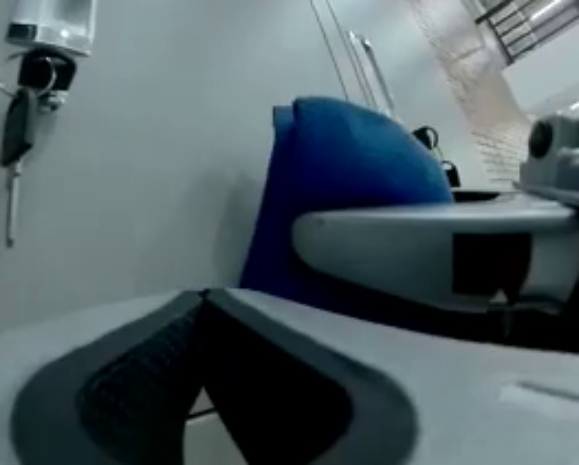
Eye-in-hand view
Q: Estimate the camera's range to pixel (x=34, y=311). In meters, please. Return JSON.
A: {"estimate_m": 0.099}
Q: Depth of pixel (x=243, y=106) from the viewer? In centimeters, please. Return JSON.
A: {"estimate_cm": 18.6}
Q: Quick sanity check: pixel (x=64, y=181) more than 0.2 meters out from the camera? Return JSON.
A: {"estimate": false}
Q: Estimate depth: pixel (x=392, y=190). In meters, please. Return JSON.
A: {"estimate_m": 0.135}
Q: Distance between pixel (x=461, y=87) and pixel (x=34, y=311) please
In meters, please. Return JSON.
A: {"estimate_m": 2.689}
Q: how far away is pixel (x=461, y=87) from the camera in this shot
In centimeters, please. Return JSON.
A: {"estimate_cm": 219.8}
